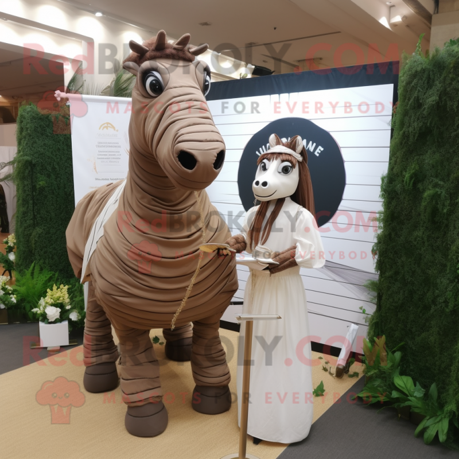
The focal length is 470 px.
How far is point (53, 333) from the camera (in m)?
3.311
